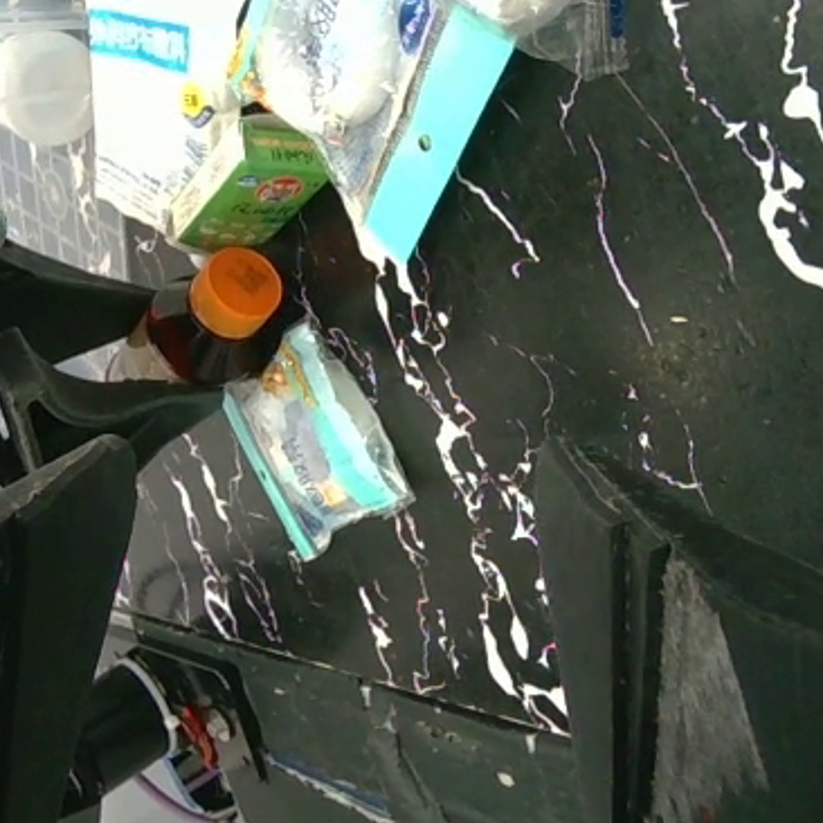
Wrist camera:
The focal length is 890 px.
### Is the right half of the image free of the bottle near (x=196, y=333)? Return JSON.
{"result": "yes"}

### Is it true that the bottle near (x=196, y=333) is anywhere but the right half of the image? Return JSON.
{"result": "yes"}

